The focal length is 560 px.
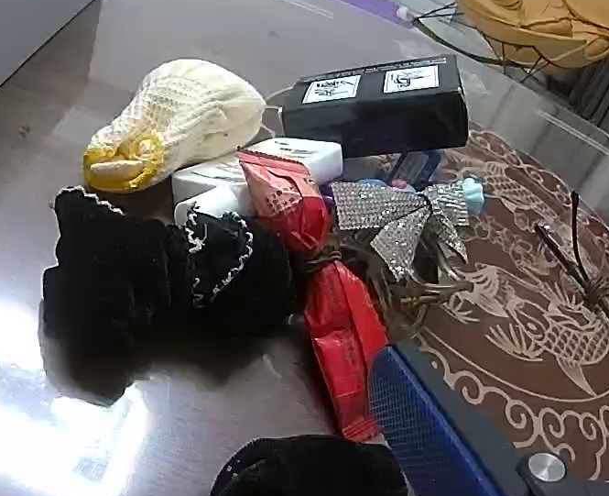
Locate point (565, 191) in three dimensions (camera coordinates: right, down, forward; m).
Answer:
(0.244, -0.043, 0.481)

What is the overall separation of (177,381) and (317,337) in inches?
2.51

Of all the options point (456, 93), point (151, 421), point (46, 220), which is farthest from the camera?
point (456, 93)

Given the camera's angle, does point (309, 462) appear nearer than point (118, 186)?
Yes

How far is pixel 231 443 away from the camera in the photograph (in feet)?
0.653

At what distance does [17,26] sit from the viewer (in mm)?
269

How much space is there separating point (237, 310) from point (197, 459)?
6.1 centimetres

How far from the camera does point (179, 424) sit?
0.196 m

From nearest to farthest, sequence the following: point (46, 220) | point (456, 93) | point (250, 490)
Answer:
point (250, 490) < point (46, 220) < point (456, 93)

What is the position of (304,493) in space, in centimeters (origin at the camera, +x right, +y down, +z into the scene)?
(0.4, 7.3, 16.0)

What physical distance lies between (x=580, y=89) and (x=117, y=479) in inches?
113.32

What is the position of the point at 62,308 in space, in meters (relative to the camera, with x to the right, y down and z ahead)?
(-0.087, 0.023, 0.192)

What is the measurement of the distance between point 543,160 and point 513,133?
0.041 m

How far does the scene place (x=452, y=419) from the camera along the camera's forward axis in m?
0.097

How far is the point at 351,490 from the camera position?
0.540 ft

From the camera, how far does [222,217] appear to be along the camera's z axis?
230 millimetres

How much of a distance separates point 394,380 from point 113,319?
0.379 ft

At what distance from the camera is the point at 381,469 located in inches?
6.77

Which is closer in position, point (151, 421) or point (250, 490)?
point (250, 490)

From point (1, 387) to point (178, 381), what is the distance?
0.066 meters

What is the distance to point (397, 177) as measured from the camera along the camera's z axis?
1.154 feet

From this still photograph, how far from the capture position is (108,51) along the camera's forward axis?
358 millimetres

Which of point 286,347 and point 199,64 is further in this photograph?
point 199,64
